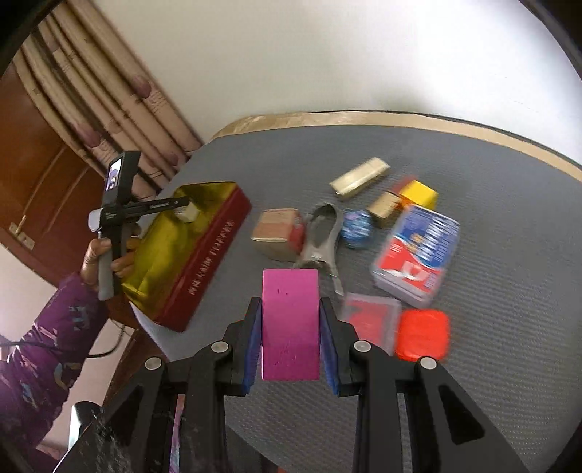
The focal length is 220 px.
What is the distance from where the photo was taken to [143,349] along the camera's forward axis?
1.00m

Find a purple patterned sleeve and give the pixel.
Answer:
(57,324)

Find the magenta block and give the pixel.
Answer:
(290,323)

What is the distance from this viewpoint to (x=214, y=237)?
29.7 cm

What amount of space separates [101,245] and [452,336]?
413mm

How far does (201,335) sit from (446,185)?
1.215ft

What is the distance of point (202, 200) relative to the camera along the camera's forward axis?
0.41 m

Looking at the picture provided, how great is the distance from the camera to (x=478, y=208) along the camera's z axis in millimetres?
198

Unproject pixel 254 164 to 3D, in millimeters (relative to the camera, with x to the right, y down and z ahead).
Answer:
(-75, -149, 439)

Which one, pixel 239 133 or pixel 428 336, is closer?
pixel 428 336

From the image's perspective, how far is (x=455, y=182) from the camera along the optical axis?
23.1cm

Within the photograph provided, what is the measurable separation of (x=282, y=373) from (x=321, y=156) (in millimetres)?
343

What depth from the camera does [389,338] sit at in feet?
0.51

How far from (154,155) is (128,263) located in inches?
28.87

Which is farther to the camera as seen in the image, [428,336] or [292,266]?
[292,266]

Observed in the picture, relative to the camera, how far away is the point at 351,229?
23.2 centimetres

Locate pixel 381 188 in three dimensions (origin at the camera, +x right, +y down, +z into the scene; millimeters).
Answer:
(119, -64, 274)

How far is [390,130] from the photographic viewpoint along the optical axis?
0.34 metres

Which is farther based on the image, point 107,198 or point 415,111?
point 415,111
